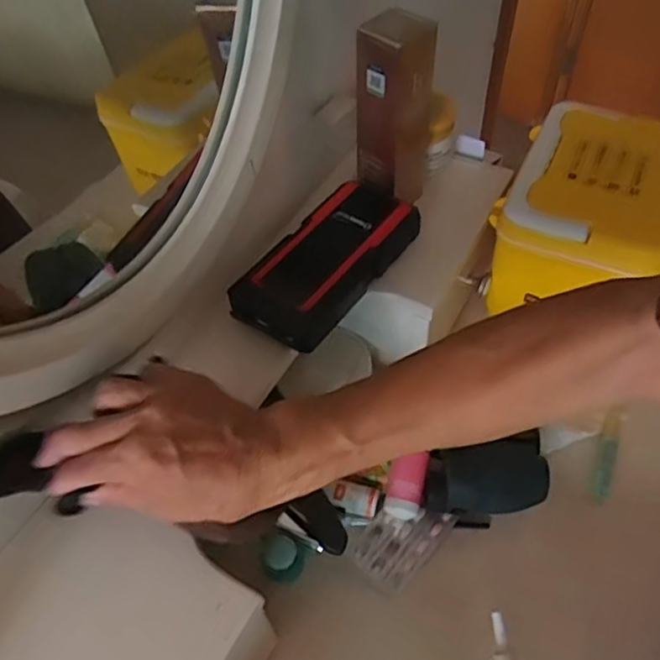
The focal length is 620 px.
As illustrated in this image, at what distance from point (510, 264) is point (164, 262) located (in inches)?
12.80

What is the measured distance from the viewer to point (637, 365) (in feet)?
1.064

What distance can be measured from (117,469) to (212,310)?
191 millimetres

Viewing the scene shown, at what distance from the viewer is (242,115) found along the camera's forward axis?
47.9cm

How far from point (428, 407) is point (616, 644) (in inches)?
12.90

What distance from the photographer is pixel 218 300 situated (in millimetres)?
509

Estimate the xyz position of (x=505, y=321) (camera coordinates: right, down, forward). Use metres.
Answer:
(0.101, -0.005, 0.356)

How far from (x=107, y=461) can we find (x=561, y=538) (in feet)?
1.293

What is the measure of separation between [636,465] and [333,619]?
29.6 cm

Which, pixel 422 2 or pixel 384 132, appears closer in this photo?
pixel 384 132

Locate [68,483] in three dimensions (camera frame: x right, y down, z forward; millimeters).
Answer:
(-155, 91, 365)

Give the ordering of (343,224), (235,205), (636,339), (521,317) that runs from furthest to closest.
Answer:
(343,224) → (235,205) → (521,317) → (636,339)

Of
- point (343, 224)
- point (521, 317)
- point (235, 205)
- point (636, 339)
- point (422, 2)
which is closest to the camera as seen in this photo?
point (636, 339)

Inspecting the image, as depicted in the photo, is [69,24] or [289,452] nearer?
[289,452]

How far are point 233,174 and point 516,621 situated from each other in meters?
0.435

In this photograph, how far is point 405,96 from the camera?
51.0 centimetres

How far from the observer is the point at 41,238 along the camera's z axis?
2.540 ft

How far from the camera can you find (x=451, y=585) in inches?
20.54

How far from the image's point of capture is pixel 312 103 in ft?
1.921

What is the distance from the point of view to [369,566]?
51.9 centimetres

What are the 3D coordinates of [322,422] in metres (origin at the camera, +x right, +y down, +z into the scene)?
(-0.005, 0.053, 0.353)

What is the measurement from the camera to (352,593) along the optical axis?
0.511 meters
